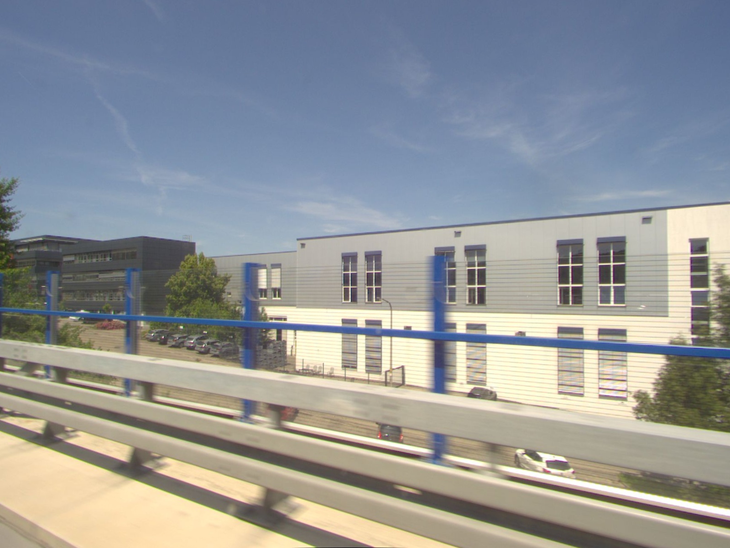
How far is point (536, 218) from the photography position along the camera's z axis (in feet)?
130

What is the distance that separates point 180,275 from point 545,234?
5126cm

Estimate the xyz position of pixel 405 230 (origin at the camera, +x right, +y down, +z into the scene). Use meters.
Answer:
(4.07, -4.27, 46.19)

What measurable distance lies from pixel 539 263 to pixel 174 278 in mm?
51212

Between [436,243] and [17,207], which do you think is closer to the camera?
[17,207]

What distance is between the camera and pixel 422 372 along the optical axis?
4451 centimetres

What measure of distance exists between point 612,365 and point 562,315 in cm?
512

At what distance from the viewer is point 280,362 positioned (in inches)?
2238

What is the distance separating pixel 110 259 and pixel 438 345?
277 feet

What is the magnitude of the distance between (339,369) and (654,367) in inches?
1149

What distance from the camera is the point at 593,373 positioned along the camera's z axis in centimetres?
3691

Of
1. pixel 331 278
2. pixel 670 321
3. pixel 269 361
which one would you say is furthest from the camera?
pixel 269 361

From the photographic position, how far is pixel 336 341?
5003cm

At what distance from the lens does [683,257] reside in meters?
34.3

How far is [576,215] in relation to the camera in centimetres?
3818

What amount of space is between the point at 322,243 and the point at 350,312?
27.8 feet

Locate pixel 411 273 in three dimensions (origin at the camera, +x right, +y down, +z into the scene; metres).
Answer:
(4.62, -0.01, 45.65)

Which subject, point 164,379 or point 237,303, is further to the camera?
point 237,303

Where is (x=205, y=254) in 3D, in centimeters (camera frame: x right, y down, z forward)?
(-2489, -292, 6865)

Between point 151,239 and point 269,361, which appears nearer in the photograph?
point 269,361

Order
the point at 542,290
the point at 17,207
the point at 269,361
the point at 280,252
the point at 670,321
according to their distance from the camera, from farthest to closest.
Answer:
the point at 280,252 → the point at 269,361 → the point at 542,290 → the point at 670,321 → the point at 17,207

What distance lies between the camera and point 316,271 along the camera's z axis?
51829 millimetres

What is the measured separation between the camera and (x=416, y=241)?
4548 centimetres
